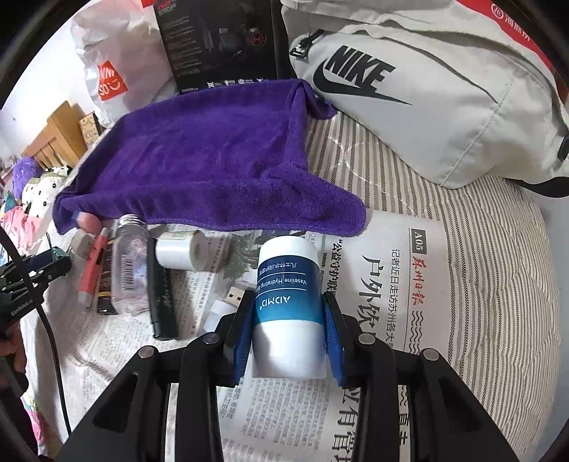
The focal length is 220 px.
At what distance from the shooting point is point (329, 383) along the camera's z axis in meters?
0.114

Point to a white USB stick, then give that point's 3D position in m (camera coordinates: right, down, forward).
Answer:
(226,305), at (-0.044, 0.045, 0.144)

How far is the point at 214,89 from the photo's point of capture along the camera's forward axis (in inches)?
9.88

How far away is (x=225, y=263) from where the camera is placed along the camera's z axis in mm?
159

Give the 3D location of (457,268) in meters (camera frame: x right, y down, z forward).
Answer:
(0.143, 0.023, 0.145)

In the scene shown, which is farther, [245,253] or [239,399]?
[245,253]

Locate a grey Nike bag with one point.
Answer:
(426, 89)

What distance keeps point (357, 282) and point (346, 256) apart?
0.021 m

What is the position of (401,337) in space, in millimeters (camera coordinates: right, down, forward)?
(75, 63, 122)

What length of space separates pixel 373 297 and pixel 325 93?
0.815 ft

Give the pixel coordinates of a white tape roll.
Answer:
(181,250)

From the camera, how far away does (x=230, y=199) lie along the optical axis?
0.152m

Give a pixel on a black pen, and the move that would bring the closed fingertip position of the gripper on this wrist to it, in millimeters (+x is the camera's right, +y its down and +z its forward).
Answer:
(162, 291), offset (-92, -1, 5)

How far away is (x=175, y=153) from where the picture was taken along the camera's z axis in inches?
8.90

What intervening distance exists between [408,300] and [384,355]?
83mm

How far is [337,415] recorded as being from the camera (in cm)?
10.1

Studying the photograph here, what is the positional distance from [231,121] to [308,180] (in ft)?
0.602

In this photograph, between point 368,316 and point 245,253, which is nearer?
point 368,316

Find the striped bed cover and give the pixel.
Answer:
[479,231]

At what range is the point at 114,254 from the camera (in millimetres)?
128

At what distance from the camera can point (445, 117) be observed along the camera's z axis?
126mm
